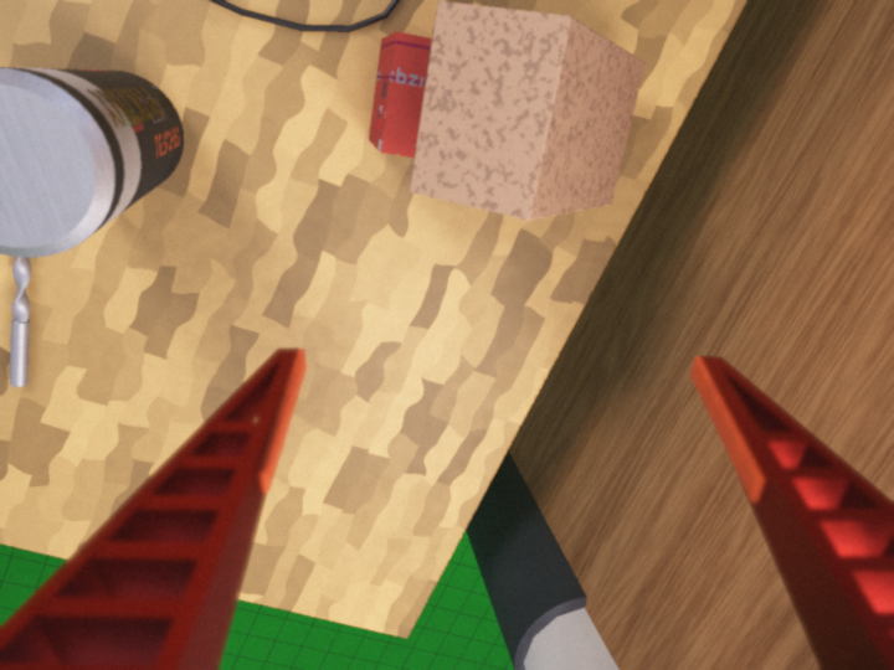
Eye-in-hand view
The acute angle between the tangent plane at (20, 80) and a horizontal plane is 45 degrees.
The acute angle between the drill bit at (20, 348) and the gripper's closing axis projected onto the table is 79 degrees.
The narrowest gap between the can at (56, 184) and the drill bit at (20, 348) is 3.8 cm.
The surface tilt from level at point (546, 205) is 52 degrees.
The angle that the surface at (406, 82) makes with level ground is 0 degrees.
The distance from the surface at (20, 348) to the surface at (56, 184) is 17.3 cm.
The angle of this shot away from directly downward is 23 degrees.
